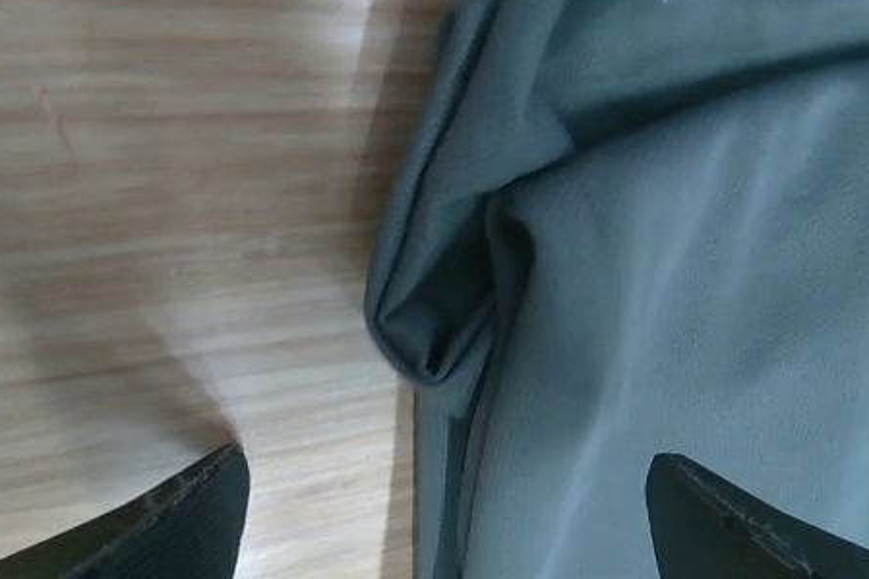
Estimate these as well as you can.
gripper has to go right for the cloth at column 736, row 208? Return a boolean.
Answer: True
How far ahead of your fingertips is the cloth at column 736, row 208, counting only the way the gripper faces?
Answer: Approx. 0.036 m.
